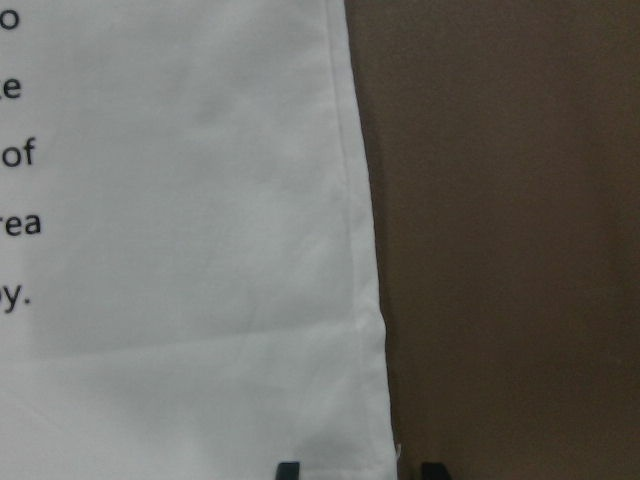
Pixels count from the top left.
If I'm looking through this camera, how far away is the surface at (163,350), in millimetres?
149 mm
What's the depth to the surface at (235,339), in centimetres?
14.9 cm
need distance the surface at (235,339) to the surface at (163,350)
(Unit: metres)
0.023 m
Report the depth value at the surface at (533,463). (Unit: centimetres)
15.3 cm
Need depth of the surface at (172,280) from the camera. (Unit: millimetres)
149 mm
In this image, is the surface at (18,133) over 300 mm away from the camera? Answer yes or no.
No
